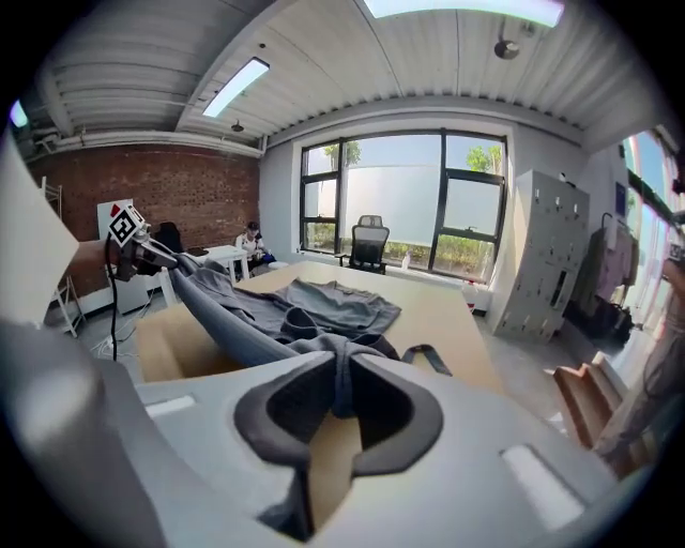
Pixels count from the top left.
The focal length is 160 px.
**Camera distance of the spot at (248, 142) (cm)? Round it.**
Approximately 264 cm.

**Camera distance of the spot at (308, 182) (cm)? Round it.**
Approximately 294 cm.

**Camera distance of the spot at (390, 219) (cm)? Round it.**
Approximately 248 cm.

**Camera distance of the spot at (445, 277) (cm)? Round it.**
Approximately 212 cm.

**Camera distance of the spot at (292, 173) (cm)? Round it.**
Approximately 276 cm.

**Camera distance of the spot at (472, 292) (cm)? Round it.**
Approximately 169 cm.

